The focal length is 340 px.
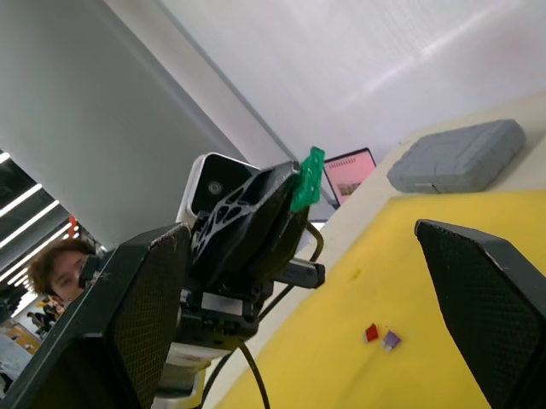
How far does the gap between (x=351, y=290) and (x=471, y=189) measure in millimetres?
225

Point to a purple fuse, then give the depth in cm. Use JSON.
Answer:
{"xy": [392, 340], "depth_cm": 34.0}

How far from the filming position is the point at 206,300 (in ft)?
0.508

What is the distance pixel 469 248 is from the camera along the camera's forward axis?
0.251 ft

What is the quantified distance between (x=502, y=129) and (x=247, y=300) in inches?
20.12

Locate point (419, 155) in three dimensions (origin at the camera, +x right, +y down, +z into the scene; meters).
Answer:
(0.267, -0.086, 0.620)

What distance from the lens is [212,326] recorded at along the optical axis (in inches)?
6.07

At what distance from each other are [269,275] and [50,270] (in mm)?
1056

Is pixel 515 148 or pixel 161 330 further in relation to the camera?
pixel 515 148

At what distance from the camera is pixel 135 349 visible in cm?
6.3

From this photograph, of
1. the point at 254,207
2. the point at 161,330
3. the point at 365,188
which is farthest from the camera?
the point at 365,188

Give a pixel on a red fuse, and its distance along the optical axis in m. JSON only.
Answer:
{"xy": [370, 333], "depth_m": 0.371}

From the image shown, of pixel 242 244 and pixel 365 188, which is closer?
pixel 242 244

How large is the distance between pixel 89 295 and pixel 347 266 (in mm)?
503

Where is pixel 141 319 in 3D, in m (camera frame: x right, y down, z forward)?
(-0.026, 0.023, 0.066)

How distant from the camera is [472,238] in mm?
77

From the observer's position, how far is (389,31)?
82.8 centimetres

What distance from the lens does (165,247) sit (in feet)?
0.268

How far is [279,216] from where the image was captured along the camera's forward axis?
125mm
